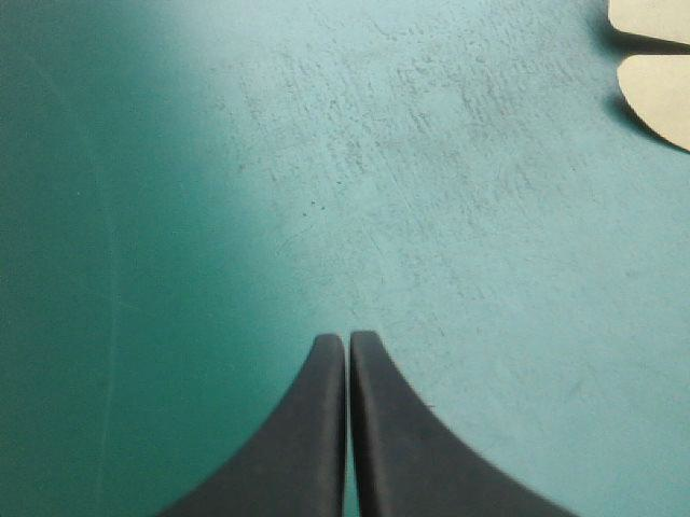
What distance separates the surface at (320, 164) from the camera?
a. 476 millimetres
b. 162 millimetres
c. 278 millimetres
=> a
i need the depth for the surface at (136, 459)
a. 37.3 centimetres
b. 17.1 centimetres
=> a
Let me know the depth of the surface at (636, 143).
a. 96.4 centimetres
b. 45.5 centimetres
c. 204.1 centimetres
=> b
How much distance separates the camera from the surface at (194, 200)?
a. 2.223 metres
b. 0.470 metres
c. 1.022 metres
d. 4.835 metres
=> b
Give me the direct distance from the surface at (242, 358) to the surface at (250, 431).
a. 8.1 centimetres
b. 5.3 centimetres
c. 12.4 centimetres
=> b
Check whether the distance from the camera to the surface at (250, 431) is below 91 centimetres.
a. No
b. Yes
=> b
